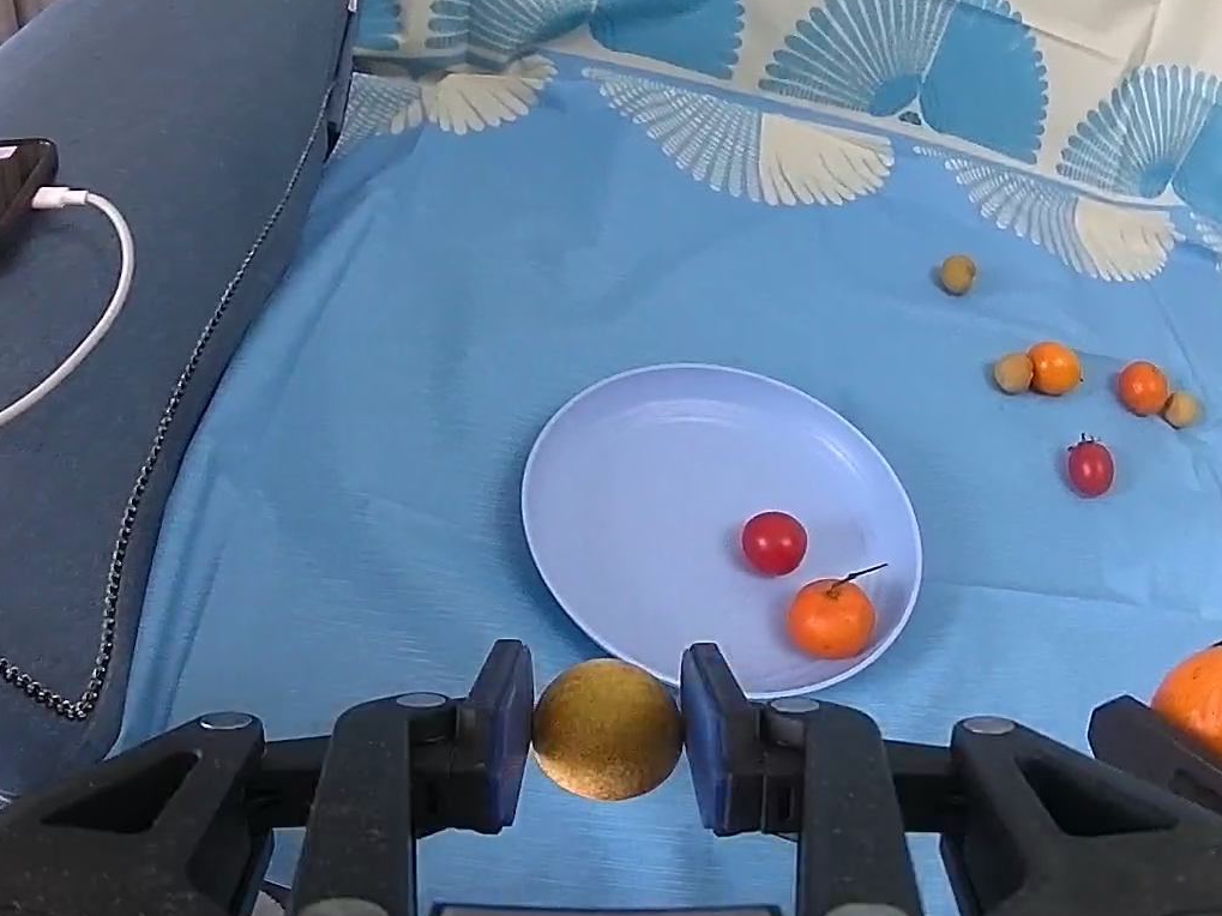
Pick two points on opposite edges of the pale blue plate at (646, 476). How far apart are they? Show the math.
Actual span ≈ 19.8 cm
Edges: (522, 498), (922, 559)
Span in pixels = √((922 − 522)² + (559 − 498)²) = 405 px
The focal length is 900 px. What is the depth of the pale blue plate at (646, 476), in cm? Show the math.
Distance from the camera = focal length × actual span / span in pixels = 900 × 19.8 / 405 = 44.0 cm
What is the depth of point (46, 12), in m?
0.420
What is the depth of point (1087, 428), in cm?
54.1
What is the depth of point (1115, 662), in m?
0.418
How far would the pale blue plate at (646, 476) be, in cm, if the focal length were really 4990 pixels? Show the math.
Distance from the camera = focal length × actual span / span in pixels = 4990 × 19.8 / 405 = 244.0 cm
